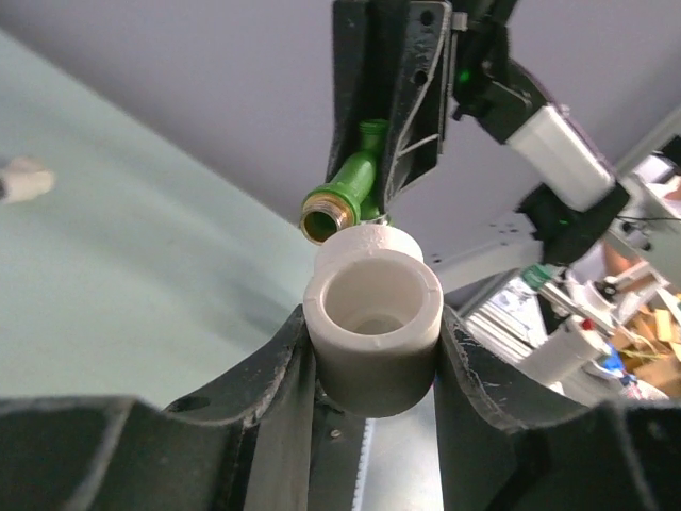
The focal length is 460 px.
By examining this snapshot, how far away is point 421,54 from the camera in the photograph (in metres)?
0.253

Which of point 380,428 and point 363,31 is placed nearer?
point 363,31

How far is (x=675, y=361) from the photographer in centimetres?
328.7

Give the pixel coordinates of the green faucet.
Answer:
[346, 194]

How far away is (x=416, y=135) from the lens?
0.279 meters

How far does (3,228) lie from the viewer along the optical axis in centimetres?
52.2

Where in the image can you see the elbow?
(375, 331)

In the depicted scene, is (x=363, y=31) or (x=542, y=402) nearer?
(x=542, y=402)

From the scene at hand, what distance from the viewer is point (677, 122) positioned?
672 millimetres

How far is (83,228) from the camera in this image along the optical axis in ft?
1.900

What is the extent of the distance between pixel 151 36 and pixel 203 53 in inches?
3.48

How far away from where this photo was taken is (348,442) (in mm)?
561

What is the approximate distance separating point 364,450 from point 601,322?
1093 millimetres

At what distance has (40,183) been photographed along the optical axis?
0.558 metres

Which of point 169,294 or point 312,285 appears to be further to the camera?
point 169,294

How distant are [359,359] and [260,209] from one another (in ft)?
2.408

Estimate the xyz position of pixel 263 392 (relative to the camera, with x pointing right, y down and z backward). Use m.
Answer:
(-0.013, 0.023, -0.079)

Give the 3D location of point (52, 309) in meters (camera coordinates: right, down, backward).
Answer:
(-0.287, 0.054, -0.488)

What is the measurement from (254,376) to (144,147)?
0.752 metres
